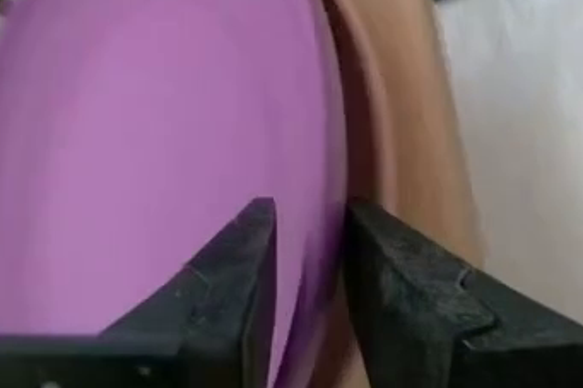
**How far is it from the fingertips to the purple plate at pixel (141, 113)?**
9.0 centimetres

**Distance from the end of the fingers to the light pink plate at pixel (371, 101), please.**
4.0 centimetres

